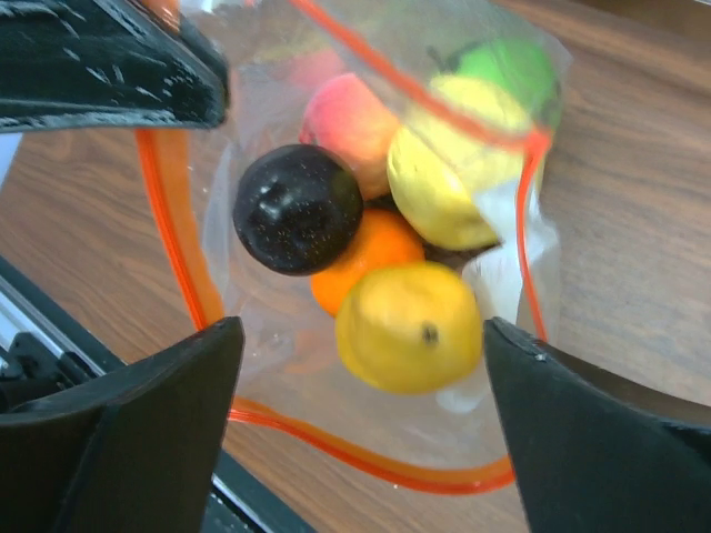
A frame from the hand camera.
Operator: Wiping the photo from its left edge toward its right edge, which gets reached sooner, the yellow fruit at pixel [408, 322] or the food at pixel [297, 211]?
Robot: The food
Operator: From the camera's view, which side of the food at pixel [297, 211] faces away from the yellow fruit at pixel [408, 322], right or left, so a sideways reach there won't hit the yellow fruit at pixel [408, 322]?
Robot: Left
